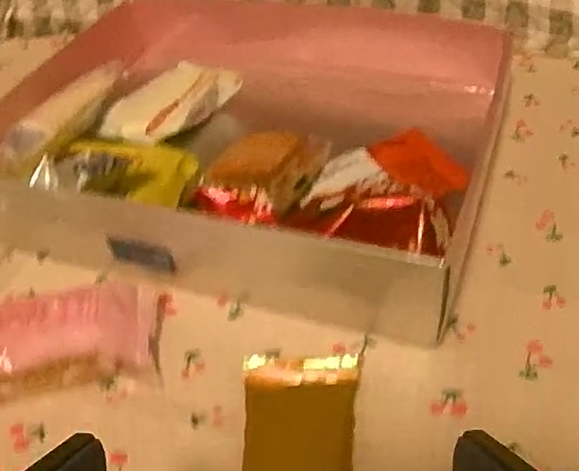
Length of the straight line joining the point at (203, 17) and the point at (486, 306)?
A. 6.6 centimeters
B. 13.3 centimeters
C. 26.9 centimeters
C. 26.9 centimeters

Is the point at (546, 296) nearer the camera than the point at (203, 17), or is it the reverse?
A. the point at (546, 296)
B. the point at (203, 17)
A. the point at (546, 296)

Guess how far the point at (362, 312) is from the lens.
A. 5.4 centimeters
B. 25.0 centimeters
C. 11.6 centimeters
B. 25.0 centimeters

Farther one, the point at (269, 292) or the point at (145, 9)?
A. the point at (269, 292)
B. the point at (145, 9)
B. the point at (145, 9)

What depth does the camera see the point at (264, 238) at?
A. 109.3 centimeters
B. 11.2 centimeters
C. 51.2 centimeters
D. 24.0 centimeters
D. 24.0 centimeters

